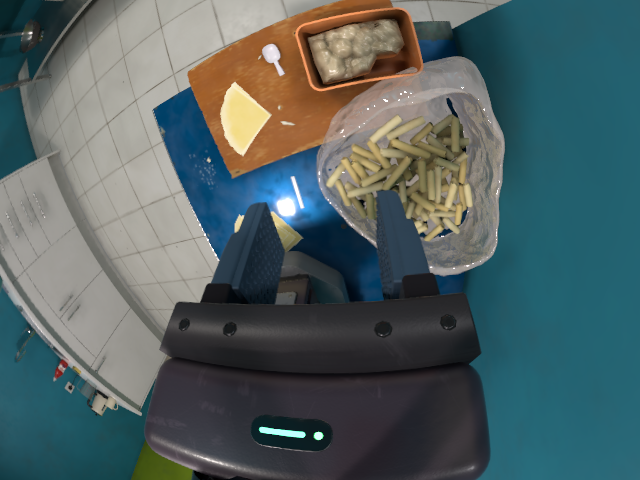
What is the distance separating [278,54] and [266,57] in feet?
0.05

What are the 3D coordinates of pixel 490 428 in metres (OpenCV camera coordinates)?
(0.315, 0.348, 0.285)

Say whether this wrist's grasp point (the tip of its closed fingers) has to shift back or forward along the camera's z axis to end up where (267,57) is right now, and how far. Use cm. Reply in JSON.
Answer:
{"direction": "forward", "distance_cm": 12.7}

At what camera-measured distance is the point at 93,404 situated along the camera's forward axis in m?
1.18

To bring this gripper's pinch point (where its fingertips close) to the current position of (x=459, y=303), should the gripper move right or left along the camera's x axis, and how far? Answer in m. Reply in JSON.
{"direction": "right", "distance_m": 0.036}

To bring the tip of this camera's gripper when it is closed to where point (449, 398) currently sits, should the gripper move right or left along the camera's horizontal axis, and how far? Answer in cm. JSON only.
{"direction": "right", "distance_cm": 2.6}

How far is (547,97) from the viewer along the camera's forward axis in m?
0.12

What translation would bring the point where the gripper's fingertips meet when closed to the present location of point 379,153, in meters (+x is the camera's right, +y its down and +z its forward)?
(0.078, -0.110, 0.188)

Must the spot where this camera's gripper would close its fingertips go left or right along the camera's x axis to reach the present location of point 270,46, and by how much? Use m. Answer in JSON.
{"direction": "left", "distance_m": 0.067}

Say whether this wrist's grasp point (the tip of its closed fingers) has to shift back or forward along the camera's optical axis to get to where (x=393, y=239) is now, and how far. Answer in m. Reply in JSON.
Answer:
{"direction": "back", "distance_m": 0.041}

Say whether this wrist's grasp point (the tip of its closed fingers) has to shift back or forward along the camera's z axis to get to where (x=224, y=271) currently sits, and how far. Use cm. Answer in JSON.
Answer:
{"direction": "back", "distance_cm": 4.0}

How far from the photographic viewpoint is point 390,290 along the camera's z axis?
8.5cm

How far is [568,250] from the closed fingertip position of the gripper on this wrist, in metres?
0.22

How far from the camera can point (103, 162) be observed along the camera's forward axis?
3.717ft

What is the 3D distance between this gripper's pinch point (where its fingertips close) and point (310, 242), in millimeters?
304

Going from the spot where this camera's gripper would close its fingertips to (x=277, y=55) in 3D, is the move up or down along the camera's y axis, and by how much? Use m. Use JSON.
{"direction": "up", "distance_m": 0.231}

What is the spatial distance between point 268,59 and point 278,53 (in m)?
0.02

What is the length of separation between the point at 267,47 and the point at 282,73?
4.3cm

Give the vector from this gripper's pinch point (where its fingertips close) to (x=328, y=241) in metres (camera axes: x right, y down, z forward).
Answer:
(0.012, 0.011, 0.298)

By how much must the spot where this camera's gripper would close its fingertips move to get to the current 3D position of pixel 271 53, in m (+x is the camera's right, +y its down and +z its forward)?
(-0.066, -0.234, 0.124)
